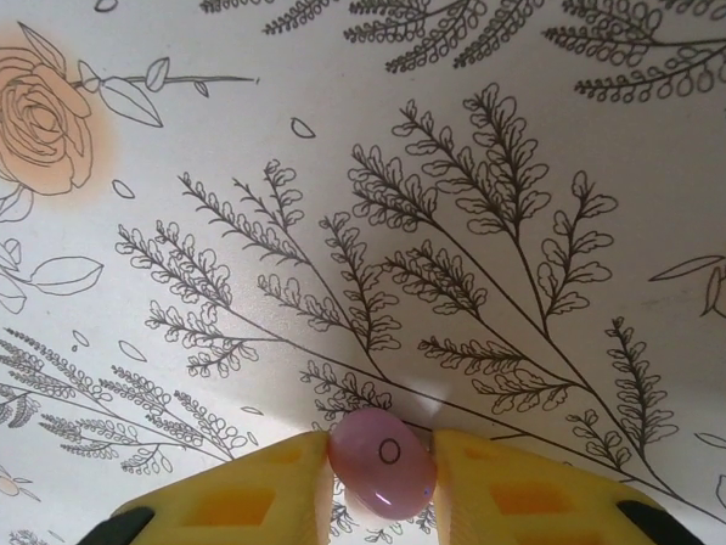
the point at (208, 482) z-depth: 71 mm.
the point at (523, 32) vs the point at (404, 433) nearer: The point at (523, 32).
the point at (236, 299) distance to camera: 91 mm.
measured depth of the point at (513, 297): 75 mm.
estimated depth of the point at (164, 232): 89 mm.
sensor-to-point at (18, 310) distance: 109 mm.
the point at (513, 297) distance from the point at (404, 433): 33 mm.
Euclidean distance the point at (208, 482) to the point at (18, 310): 71 mm.
